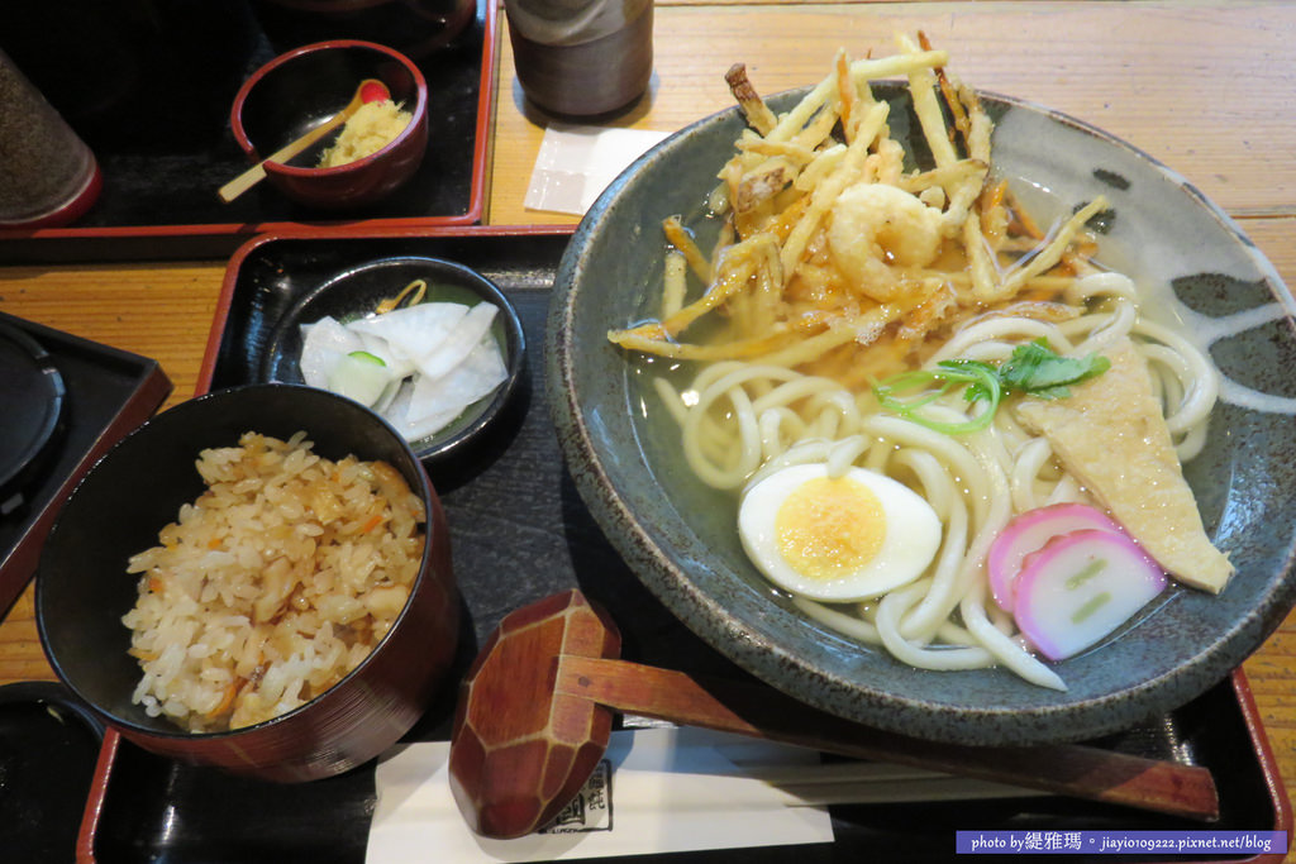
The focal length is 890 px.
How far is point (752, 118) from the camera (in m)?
0.289
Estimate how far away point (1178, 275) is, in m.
0.277
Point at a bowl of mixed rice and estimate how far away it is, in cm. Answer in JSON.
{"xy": [255, 586], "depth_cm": 23.2}
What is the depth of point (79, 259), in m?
0.365
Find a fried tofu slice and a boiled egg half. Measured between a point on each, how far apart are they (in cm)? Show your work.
Fried tofu slice: at (1130, 466), depth ≈ 24.7 cm
Boiled egg half: at (835, 531), depth ≈ 24.8 cm
Gap across the image ≈ 8.4 cm
Depth gap = 24.8 − 24.7 = 0.1 cm
Distance = √(gap across the image² + depth gap²) = √(8.4² + 0.1²) = 8.4 cm
